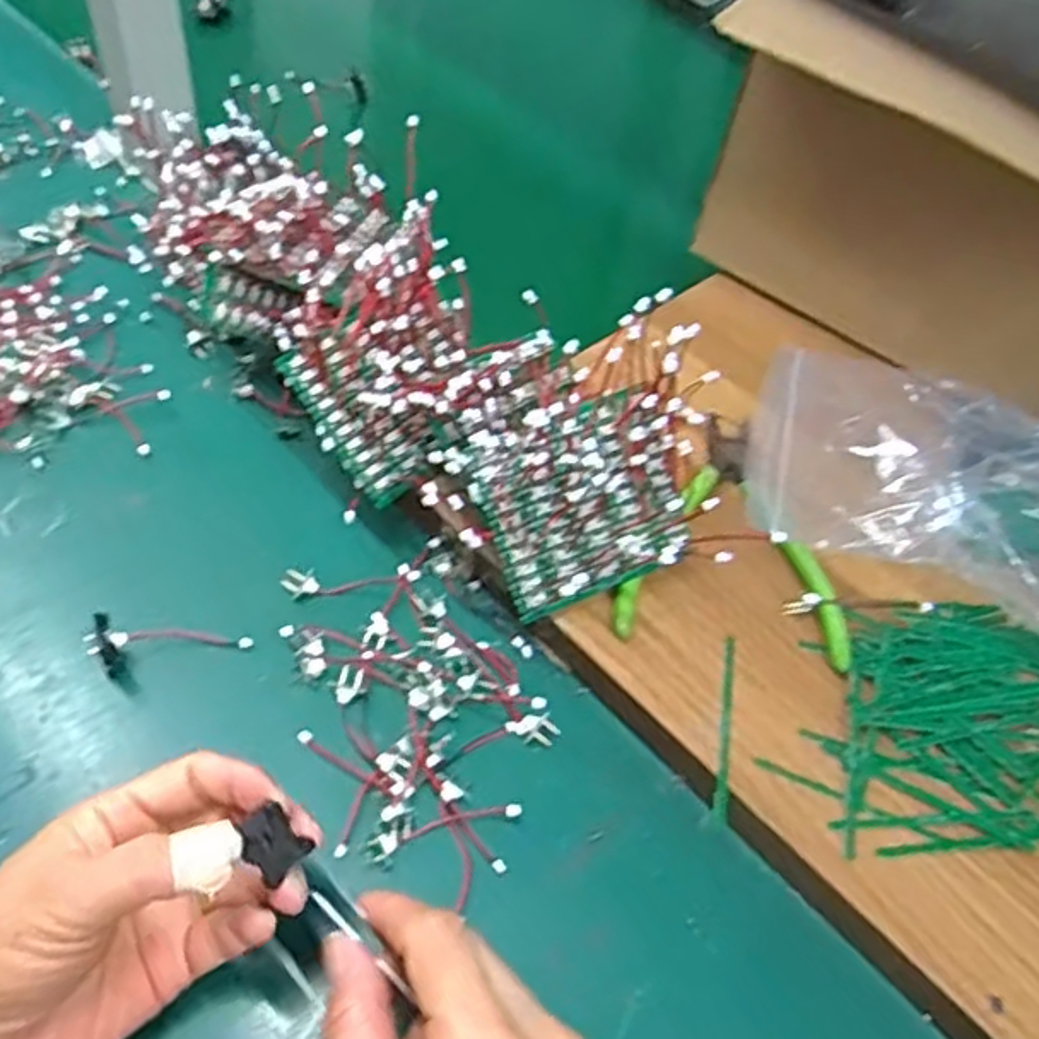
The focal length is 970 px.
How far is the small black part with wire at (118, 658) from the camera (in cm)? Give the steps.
Edges: (92, 620), (253, 647)
True size: about 7.2 cm
Size in pixels = sqrt((253 - 92)^2 + (647 - 620)^2) = 163 px
Depth = focal length * true size / size in pixels = 970 * 7.2 / 163 = 42.8 cm
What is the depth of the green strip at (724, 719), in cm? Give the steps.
Edges: (733, 639), (719, 824)
True size: about 7.9 cm
Size in pixels = sqrt((733 - 719)^2 + (824 - 639)^2) = 186 px
Depth = focal length * true size / size in pixels = 970 * 7.9 / 186 = 41.2 cm
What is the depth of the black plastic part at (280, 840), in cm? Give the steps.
Edges: (246, 815), (294, 869)
True size: about 2.4 cm
Size in pixels = sqrt((294 - 246)^2 + (869 - 815)^2) = 72 px
Depth = focal length * true size / size in pixels = 970 * 2.4 / 72 = 32.3 cm
